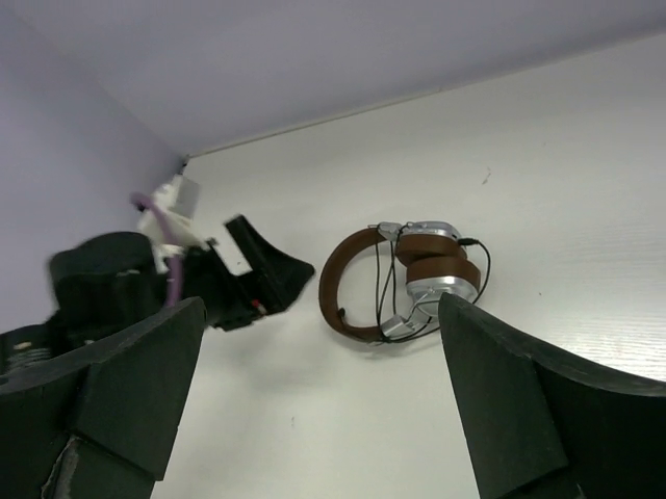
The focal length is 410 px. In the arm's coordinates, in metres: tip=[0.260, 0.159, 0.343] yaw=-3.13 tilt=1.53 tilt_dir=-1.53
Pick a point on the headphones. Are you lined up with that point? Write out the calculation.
Headphones: pixel (429, 248)
Where the gripper would land if lowered vertically: (499, 455)
Error right in the image ~ -0.011 m
Error up in the image ~ 0.184 m
Image right, in the arm's axes = (cos(yaw), sin(yaw)) = (cos(-3.13), sin(-3.13)) = (-1.000, -0.012)
Image up, in the arm's axes = (-sin(yaw), cos(yaw)) = (0.012, -1.000)
Move = error right * image right + error up * image up = -0.011 * (-1.000, -0.012) + 0.184 * (0.012, -1.000) = (0.013, -0.184) m
Target = tip + move = (0.260, 0.159) + (0.013, -0.184) = (0.273, -0.025) m
Distance to move = sqrt(0.013**2 + (-0.184)**2) = 0.184 m
Lined up (within 0.02 m)? 0.184 >= 0.02, so no
